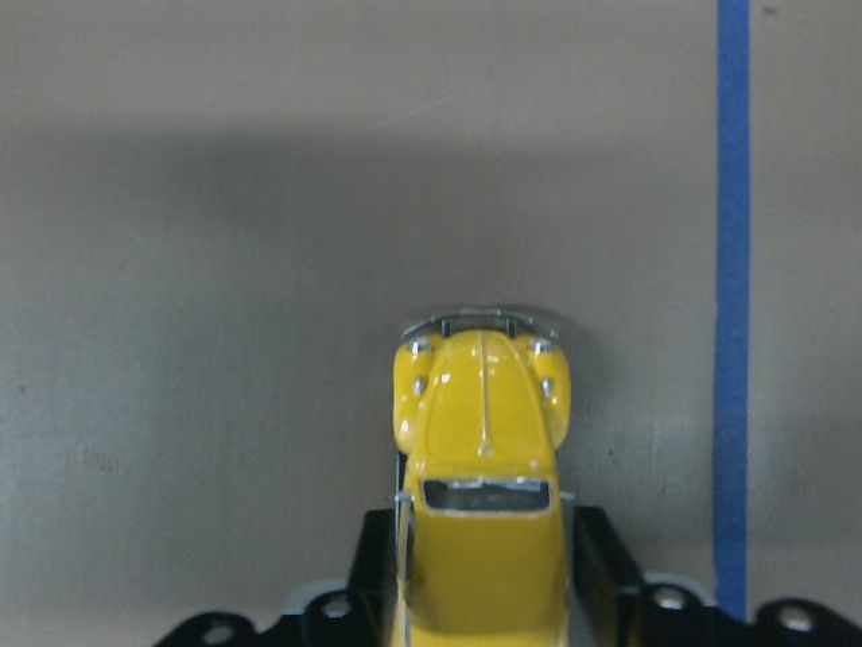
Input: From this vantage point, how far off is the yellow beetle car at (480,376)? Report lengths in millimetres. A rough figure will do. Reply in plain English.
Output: The distance from the camera to the yellow beetle car is 158 millimeters.
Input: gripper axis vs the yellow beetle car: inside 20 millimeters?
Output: No
